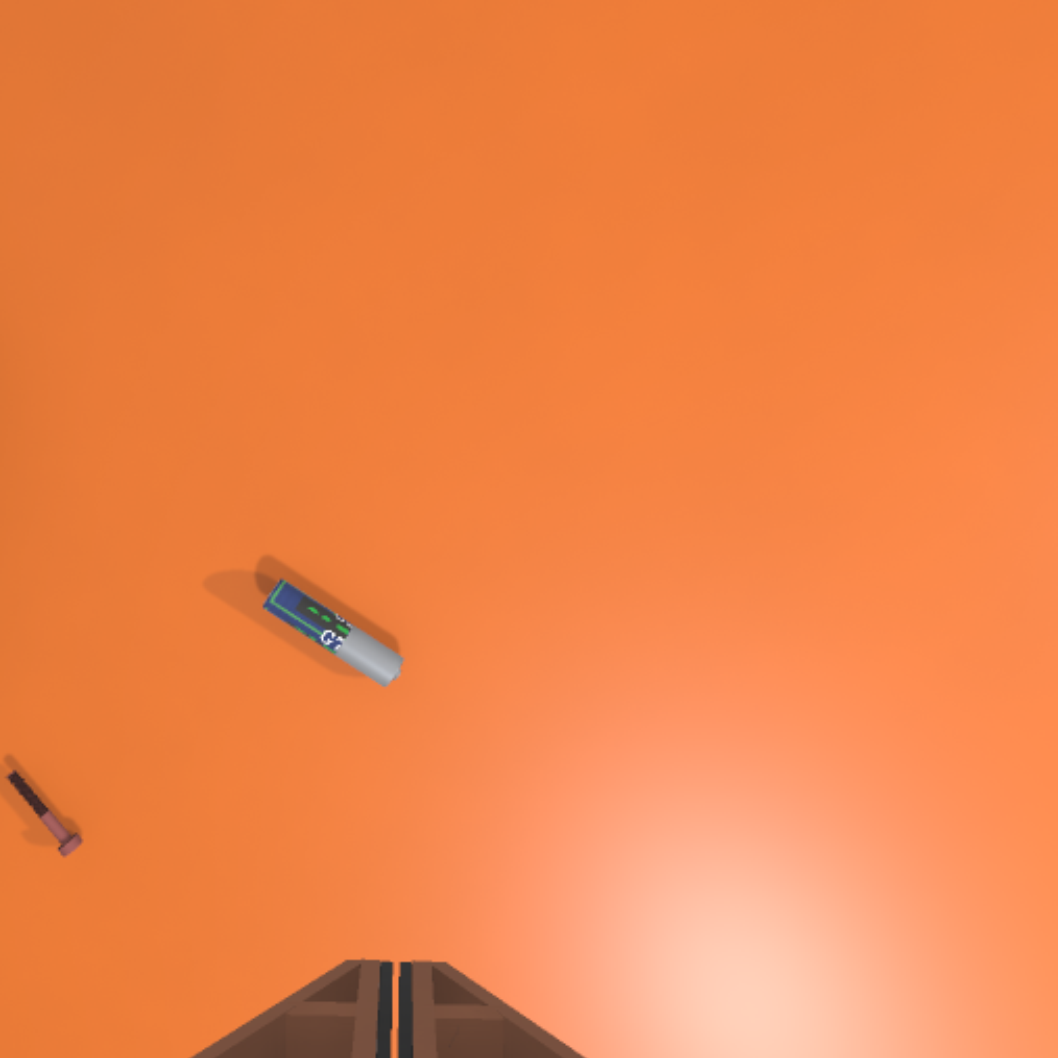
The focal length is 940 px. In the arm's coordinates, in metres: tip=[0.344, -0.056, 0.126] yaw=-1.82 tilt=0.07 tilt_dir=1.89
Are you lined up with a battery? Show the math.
Battery: pixel (332, 633)
Going straight down, the gripper lands at: (438, 602)
Gap right in the image ≈ -0.031 m
Gap up in the image ≈ -0.008 m
Image right, in the arm's axes = (cos(yaw), sin(yaw)) = (cos(-1.82), sin(-1.82)) = (-0.247, -0.969)
Image up, in the arm's axes = (-sin(yaw), cos(yaw)) = (0.969, -0.247)
Move = gap right × image right + gap up × image up = -0.031 × (-0.247, -0.969) + (-0.008) × (0.969, -0.247) = (0.000, 0.032) m
Target = tip + move = (0.344, -0.056) + (0.000, 0.032) = (0.344, -0.024) m
Length of the move = √(0.000² + 0.032²) = 0.032 m
Lined up (within 0.02 m)? 0.032 ≥ 0.02, so no
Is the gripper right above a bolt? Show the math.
Bolt: pixel (46, 816)
Going straight down, the gripper lands at: (438, 602)
Gap right in the image ≈ -0.123 m
Gap up in the image ≈ -0.074 m
Image right, in the arm's axes = (cos(yaw), sin(yaw)) = (cos(-1.82), sin(-1.82)) = (-0.247, -0.969)
Image up, in the arm's axes = (-sin(yaw), cos(yaw)) = (0.969, -0.247)
Move = gap right × image right + gap up × image up = -0.123 × (-0.247, -0.969) + (-0.074) × (0.969, -0.247) = (-0.041, 0.137) m
Target = tip + move = (0.344, -0.056) + (-0.041, 0.137) = (0.303, 0.081) m
Length of the move = √((-0.041)² + 0.137²) = 0.143 m
Lined up (within 0.02 m)? 0.143 ≥ 0.02, so no
